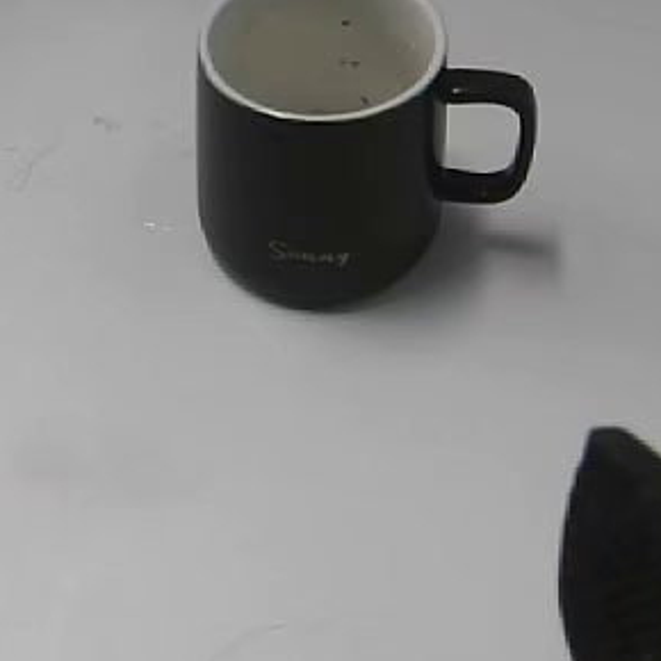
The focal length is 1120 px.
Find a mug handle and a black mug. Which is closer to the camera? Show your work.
Mug handle: pixel (461, 85), depth ≈ 35.4 cm
Black mug: pixel (324, 85), depth ≈ 41.6 cm
Compare the depths: 35.4 < 41.6
Answer: mug handle
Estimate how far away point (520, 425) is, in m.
0.36
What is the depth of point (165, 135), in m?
0.45
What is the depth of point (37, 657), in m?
0.32
